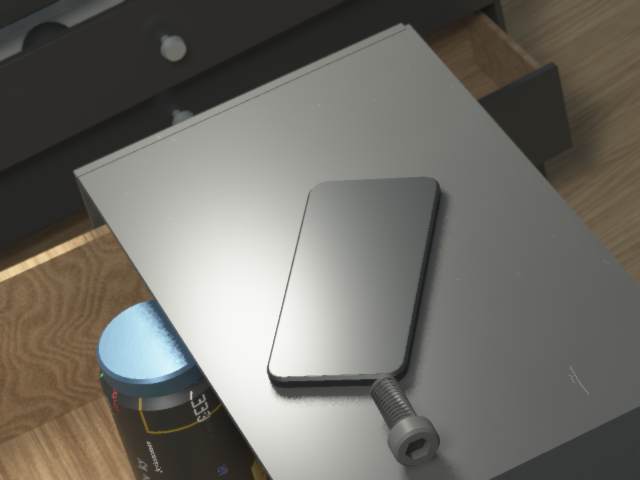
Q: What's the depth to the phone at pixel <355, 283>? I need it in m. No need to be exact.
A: about 1.5 metres
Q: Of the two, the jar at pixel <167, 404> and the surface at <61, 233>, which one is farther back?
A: the surface at <61, 233>
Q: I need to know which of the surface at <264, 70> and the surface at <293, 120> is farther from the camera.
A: the surface at <264, 70>
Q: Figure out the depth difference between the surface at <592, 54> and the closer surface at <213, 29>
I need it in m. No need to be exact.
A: about 0.6 metres
